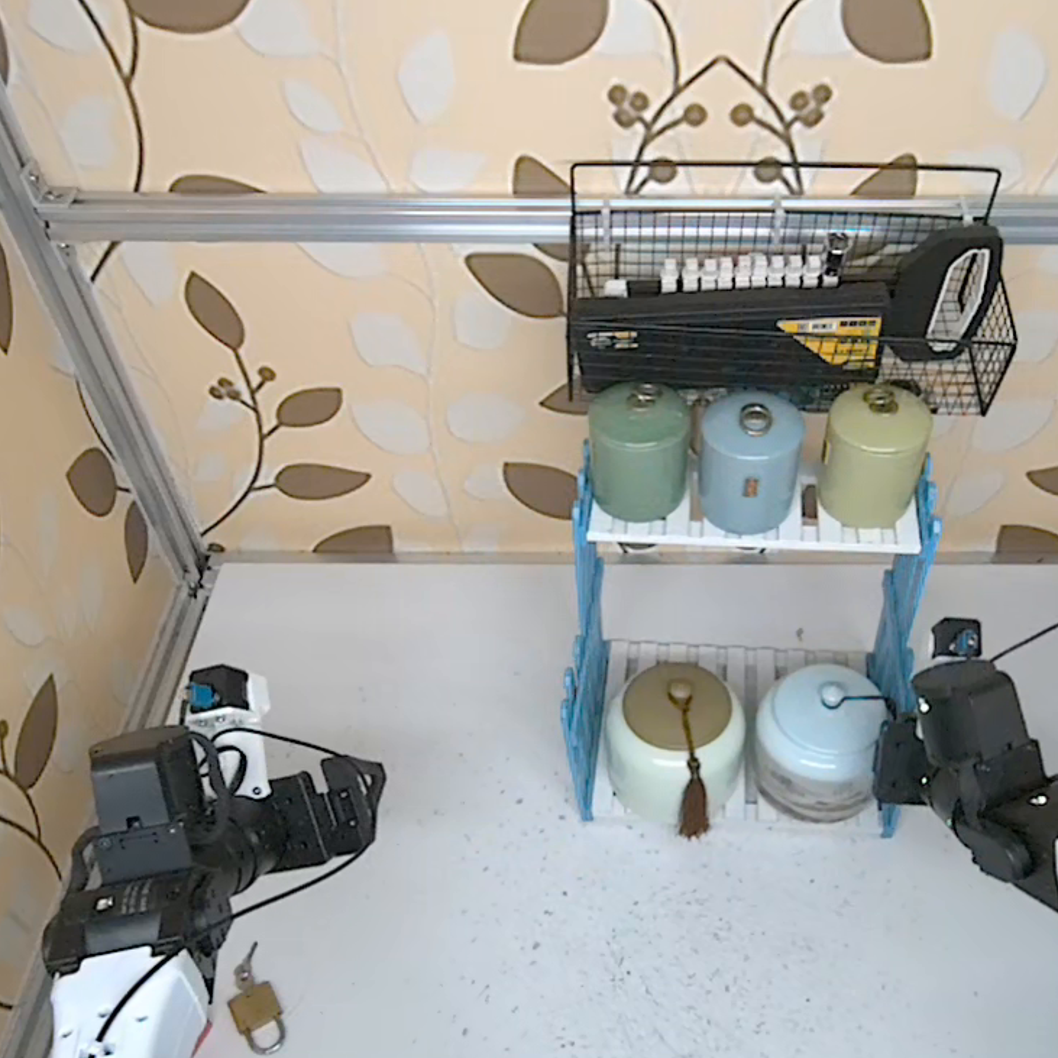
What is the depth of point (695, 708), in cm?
94.1
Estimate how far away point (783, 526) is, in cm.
87.0
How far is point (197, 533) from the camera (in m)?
1.251
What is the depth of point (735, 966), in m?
0.924
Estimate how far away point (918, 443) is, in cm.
81.8
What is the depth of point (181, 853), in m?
0.609
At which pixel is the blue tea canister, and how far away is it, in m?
(750, 453), 0.810 m
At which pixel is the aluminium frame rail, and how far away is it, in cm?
(38, 223), 93.2 cm
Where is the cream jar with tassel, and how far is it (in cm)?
(675, 730), 92.8 cm
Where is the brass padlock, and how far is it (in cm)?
(256, 1009), 89.3 cm
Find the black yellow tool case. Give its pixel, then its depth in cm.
(856, 333), 83.5 cm
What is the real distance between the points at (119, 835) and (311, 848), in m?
0.142
